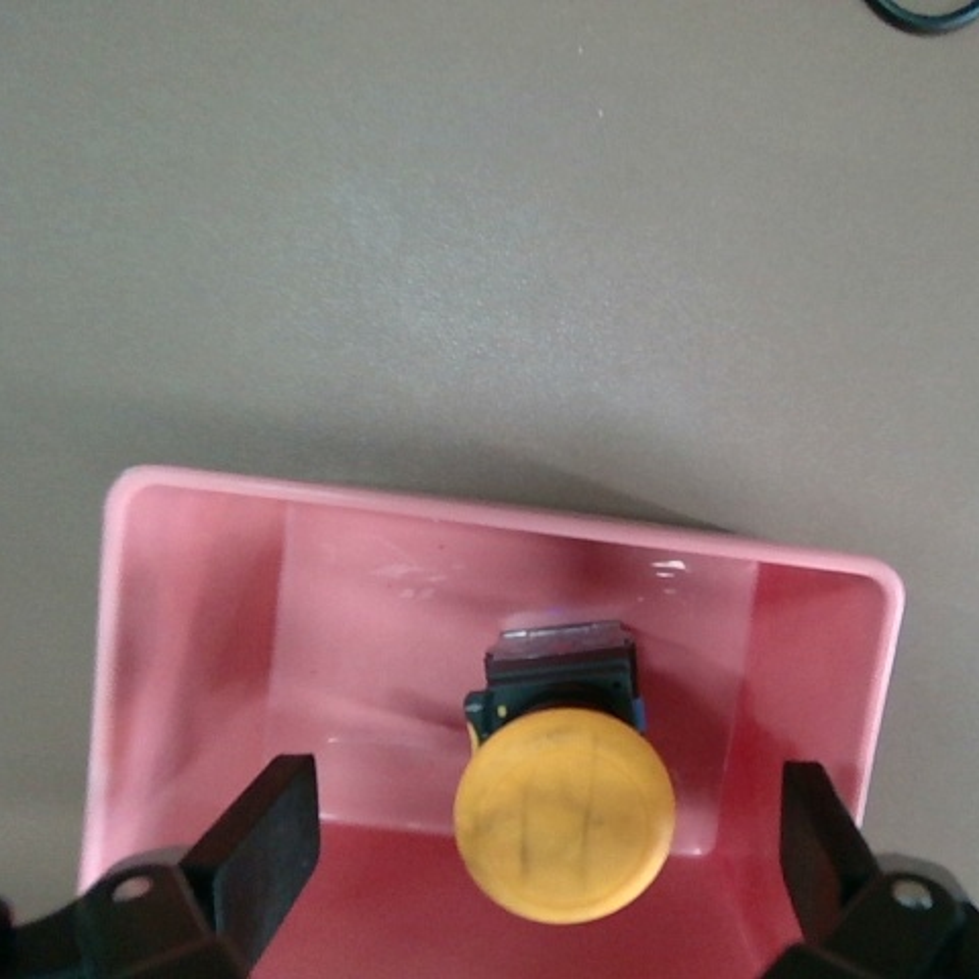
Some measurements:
Where would you grab the pink bin seen at (284, 616), its left or right side, to pull it in toward the middle of the image?
right
Splitting the image down the middle, would the left piece hold less or more of the pink bin seen at (284, 616) than the right piece?
more
